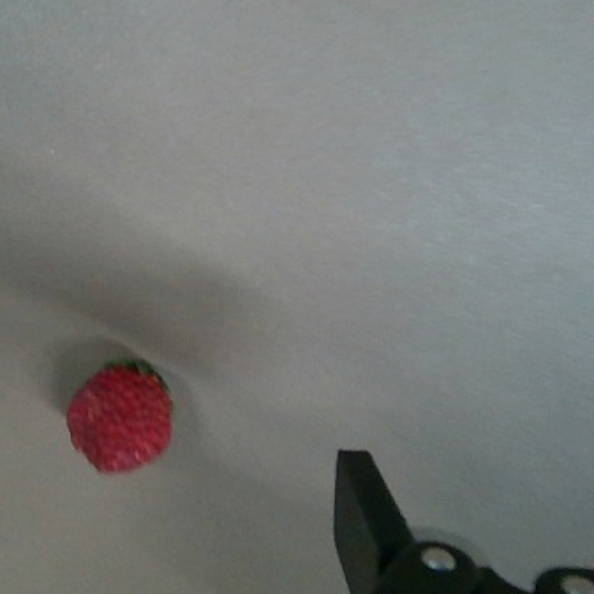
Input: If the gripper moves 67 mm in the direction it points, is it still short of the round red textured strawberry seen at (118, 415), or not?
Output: no
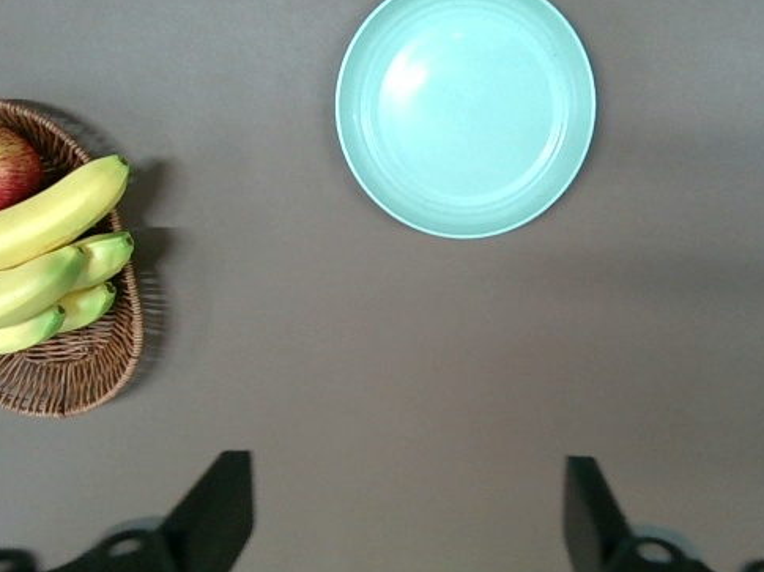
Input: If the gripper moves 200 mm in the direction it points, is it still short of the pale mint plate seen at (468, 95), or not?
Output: yes
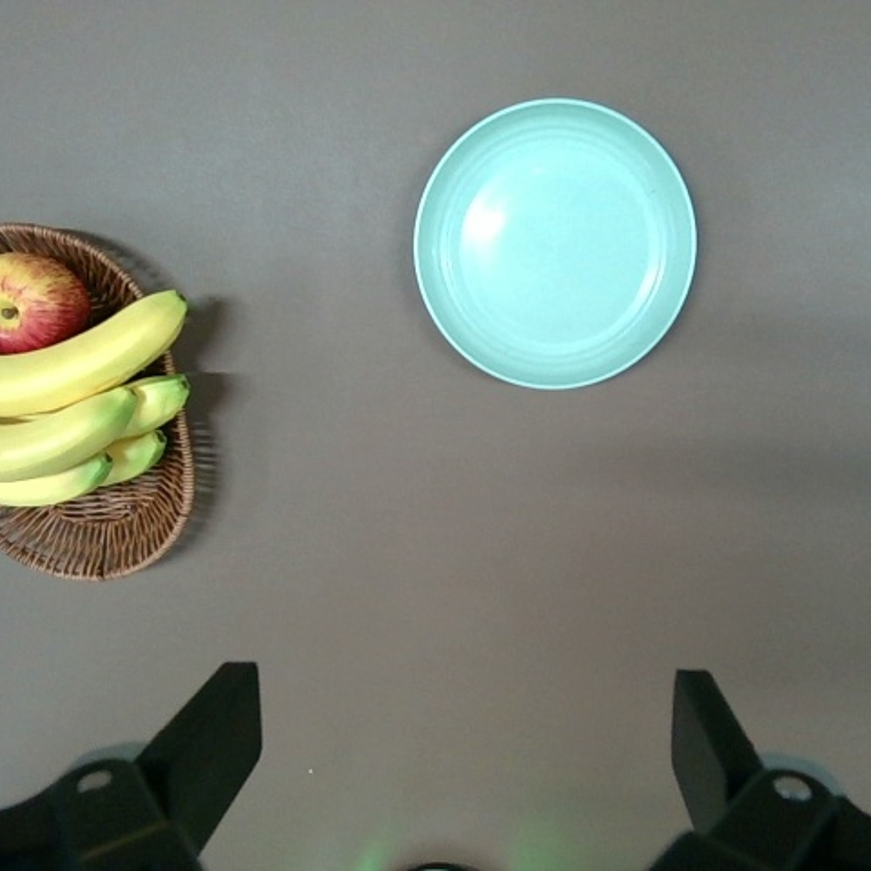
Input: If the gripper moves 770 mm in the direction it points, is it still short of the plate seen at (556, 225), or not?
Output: no
